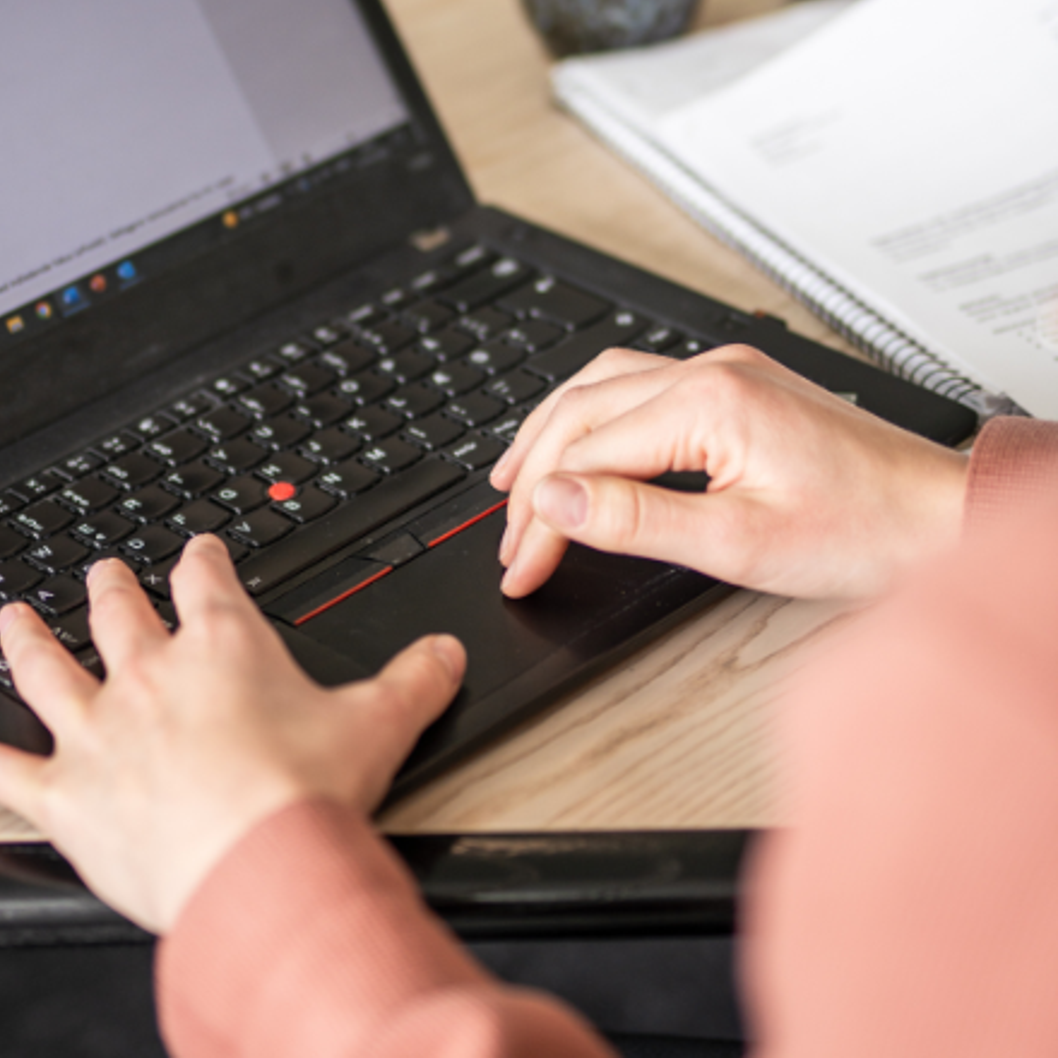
Could you estimate how far the keyboard key at x=347, y=525 is from the camera?
(A) 70.0 centimeters (B) 144.7 centimeters
Answer:
(A)
